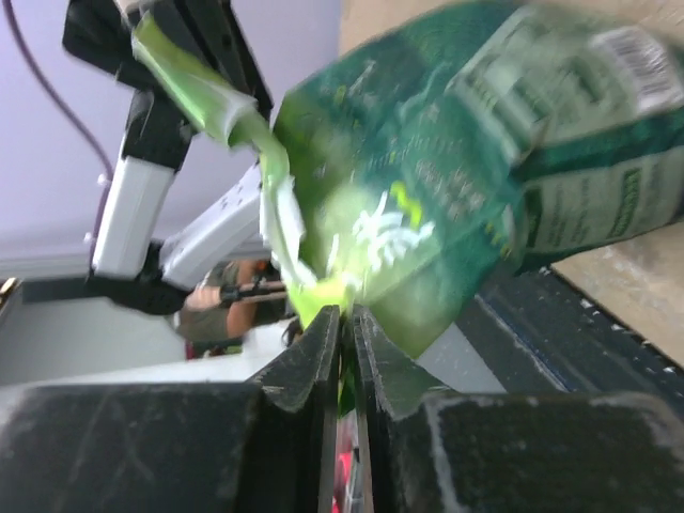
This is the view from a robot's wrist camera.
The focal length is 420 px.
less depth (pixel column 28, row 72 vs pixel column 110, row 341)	pixel column 28, row 72
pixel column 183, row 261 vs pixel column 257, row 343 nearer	pixel column 183, row 261
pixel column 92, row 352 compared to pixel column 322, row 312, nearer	pixel column 322, row 312
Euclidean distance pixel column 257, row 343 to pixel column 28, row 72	94.2in
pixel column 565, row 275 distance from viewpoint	10.8in
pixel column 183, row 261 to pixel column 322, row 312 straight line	18.2in
